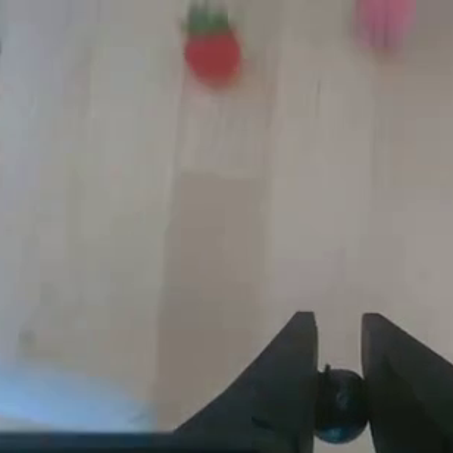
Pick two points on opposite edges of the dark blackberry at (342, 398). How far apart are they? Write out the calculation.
Physical size ≈ 1.4 cm
Endpoints: (339, 442), (345, 369)
Size in pixels = √((345 − 339)² + (442 − 369)²) = 73 px
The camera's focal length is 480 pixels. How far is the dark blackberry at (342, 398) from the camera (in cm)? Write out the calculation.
Distance = focal length × physical size / size in pixels = 480 × 1.4 / 73 = 9.2 cm
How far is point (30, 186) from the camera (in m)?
0.23
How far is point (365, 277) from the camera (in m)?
0.22
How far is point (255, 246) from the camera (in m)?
0.23
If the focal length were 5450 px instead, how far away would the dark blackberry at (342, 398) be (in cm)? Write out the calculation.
Distance = focal length × physical size / size in pixels = 5450 × 1.4 / 73 = 104.5 cm
